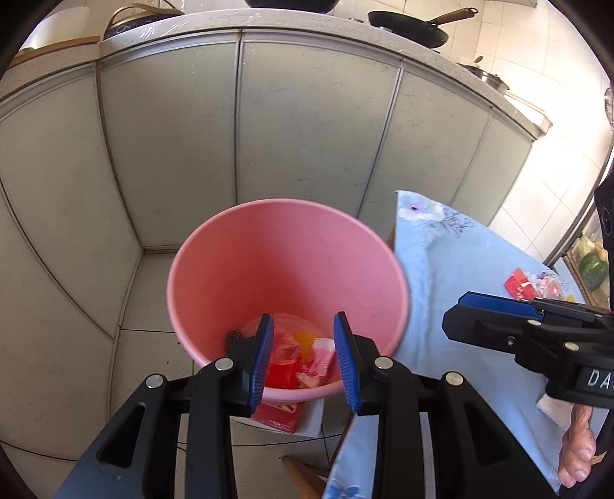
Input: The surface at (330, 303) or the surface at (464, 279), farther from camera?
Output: The surface at (330, 303) lies farther out.
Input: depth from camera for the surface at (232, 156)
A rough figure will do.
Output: That's 55 cm.
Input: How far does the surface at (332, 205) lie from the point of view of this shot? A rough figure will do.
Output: I'd say 73 cm.
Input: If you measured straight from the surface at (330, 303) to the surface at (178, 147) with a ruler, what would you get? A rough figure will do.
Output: Straight line: 53 cm.
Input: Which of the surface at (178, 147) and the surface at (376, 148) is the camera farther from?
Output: The farther one is the surface at (376, 148).
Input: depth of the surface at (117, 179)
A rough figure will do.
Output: 50 cm from the camera.
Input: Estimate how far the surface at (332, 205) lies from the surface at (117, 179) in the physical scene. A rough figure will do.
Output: They're about 68 cm apart.
